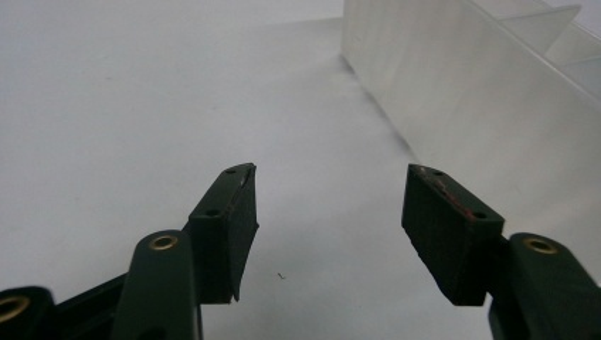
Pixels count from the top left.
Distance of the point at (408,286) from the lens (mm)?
Its depth is about 148 millimeters.

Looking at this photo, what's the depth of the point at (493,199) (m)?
I'd say 0.13 meters.

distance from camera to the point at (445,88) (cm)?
Roughly 15 centimeters.

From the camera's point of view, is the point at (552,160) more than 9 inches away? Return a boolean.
false

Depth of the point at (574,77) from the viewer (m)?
Around 0.20 meters.

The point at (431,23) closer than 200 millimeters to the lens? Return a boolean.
true

